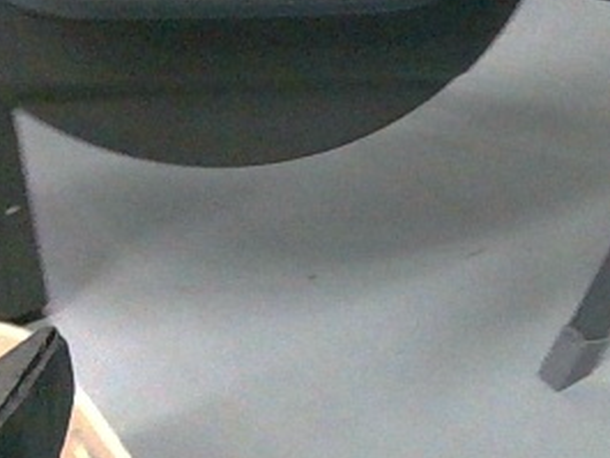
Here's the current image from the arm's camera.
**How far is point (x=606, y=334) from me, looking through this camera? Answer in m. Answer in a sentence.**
Point (x=606, y=334) has a depth from the camera of 0.890 metres.

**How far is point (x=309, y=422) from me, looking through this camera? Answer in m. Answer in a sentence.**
Point (x=309, y=422) has a depth from the camera of 0.830 metres.

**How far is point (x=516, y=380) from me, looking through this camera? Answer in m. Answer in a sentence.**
Point (x=516, y=380) has a depth from the camera of 0.869 metres.

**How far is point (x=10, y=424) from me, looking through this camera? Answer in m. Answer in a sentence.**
Point (x=10, y=424) has a depth from the camera of 0.086 metres.

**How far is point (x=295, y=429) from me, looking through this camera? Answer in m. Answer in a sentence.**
Point (x=295, y=429) has a depth from the camera of 0.822 metres.

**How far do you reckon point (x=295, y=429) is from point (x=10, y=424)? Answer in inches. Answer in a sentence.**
The actual distance between point (x=295, y=429) and point (x=10, y=424) is close to 29.6 inches.

